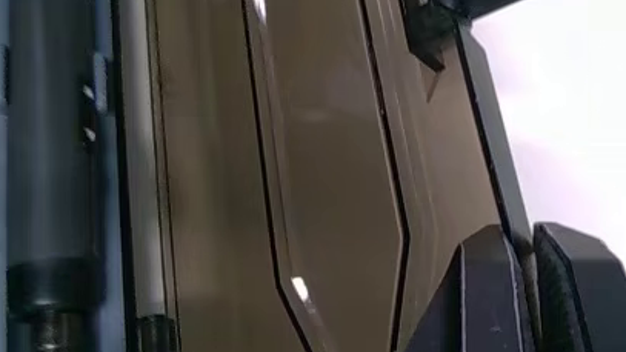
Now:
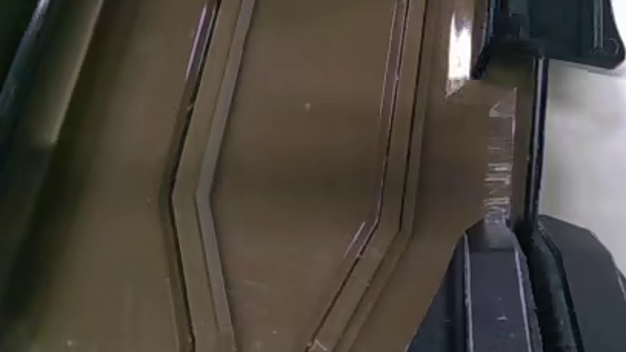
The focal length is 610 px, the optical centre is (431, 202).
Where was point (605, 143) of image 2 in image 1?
hidden
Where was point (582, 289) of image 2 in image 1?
on the gripper
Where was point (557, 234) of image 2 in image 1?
on the gripper
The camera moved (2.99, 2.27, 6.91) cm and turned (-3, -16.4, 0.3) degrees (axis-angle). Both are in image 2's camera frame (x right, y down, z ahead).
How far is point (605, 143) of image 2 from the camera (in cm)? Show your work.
Same point in image 1: hidden, so can't triangulate
Estimated depth ≈ 12.9 cm
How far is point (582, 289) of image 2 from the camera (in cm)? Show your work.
Same point in image 1: it moves with the camera, so can't triangulate
Estimated depth ≈ 7.1 cm
